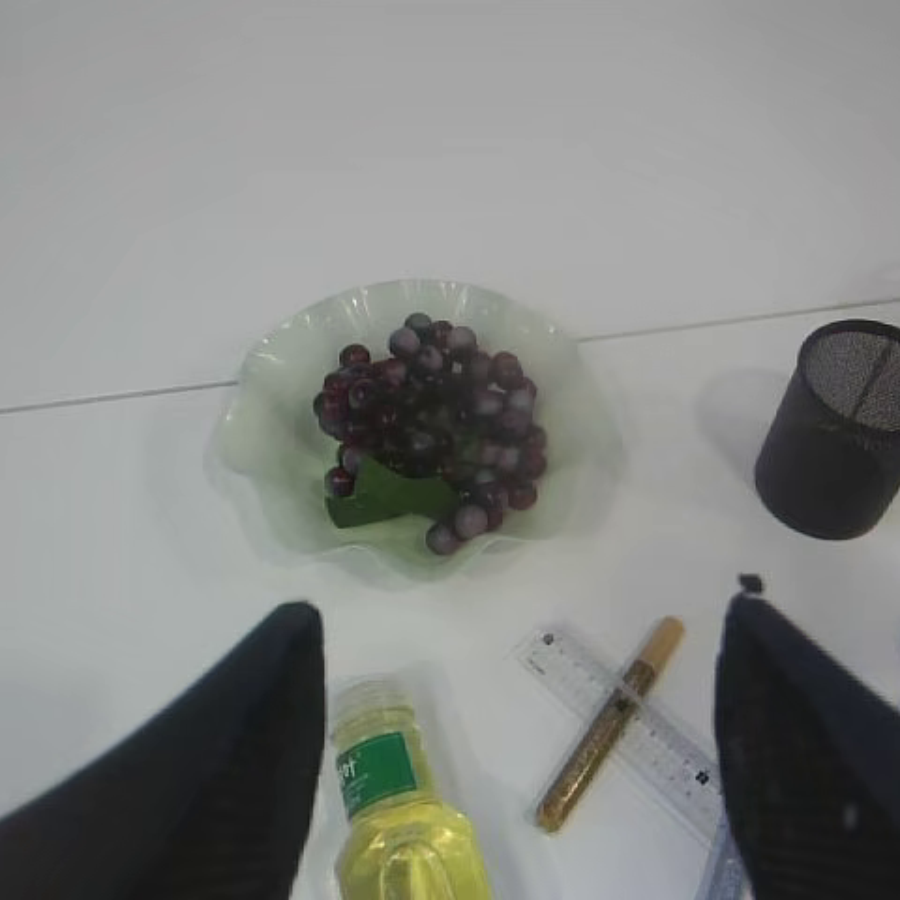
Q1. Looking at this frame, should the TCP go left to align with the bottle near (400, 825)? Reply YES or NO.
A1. YES.

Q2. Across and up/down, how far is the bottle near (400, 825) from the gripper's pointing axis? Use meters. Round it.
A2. left by 0.05, then down by 0.23

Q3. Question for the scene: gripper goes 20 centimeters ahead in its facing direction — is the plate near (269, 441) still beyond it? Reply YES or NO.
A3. YES.

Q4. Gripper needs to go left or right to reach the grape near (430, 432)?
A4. left

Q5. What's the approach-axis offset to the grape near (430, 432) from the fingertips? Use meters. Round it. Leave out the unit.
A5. 0.39

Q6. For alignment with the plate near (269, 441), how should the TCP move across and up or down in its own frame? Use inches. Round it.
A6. left by 6, then down by 5

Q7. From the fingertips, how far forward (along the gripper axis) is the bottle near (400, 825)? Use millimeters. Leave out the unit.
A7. 202

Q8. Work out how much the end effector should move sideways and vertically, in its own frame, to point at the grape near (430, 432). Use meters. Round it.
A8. left by 0.05, then down by 0.12

